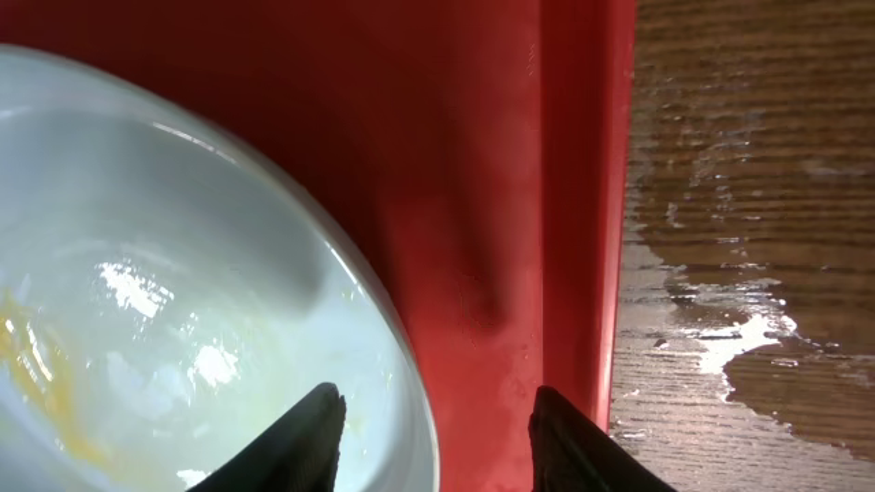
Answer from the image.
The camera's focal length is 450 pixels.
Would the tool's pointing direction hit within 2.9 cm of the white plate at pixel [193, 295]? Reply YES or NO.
NO
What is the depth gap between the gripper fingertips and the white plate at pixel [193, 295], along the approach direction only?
0.031 m
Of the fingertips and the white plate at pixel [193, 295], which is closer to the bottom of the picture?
the fingertips
